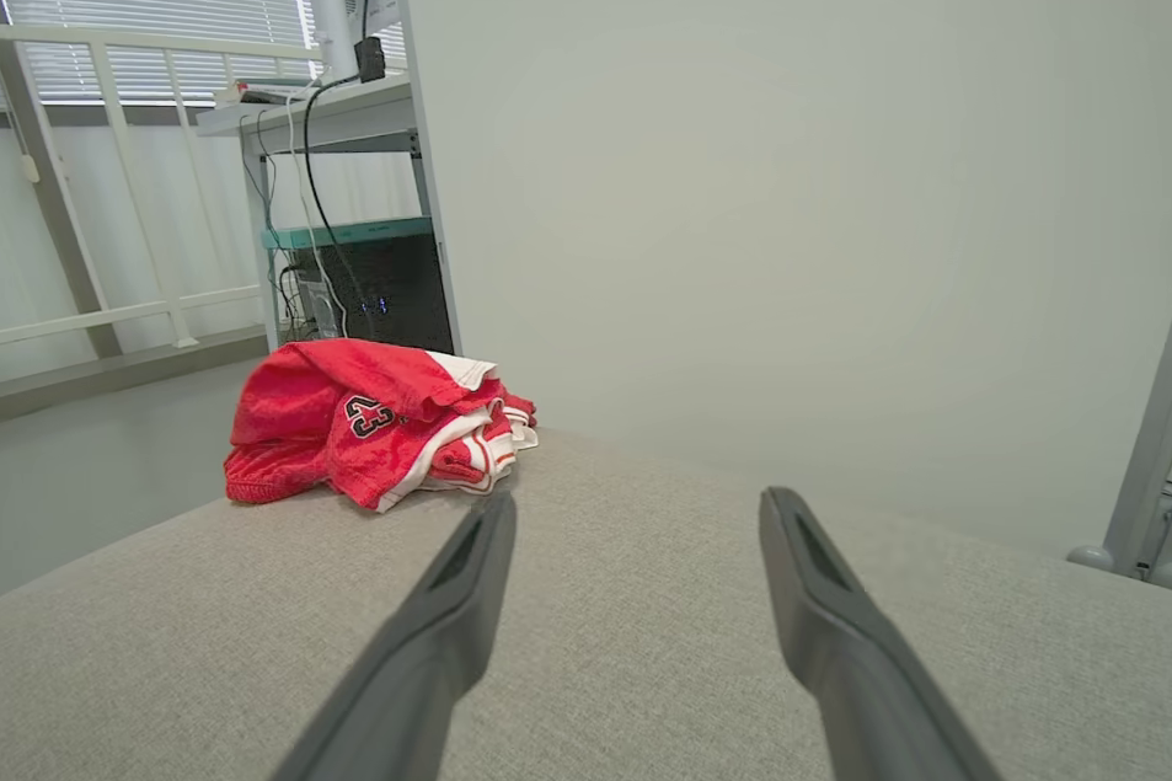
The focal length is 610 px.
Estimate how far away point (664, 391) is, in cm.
84.4
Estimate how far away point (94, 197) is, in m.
1.857
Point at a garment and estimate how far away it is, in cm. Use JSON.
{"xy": [374, 418], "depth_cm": 45.0}
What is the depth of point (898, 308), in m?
0.623
